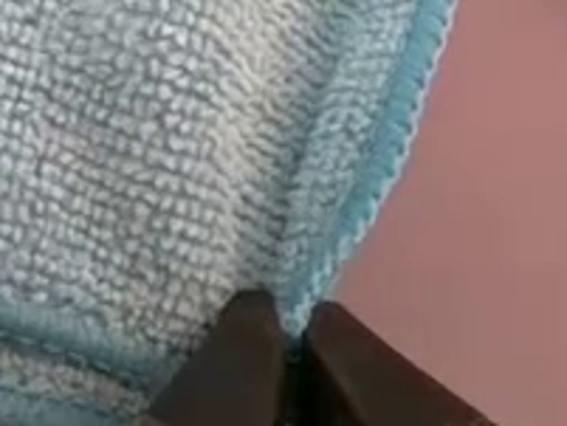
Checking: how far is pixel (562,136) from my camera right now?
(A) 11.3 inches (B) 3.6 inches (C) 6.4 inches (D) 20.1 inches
C
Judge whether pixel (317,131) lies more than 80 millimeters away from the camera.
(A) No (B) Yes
B
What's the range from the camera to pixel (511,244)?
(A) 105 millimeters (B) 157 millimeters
B
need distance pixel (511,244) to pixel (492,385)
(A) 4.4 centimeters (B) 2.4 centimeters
B
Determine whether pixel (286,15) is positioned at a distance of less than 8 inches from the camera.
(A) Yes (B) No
A
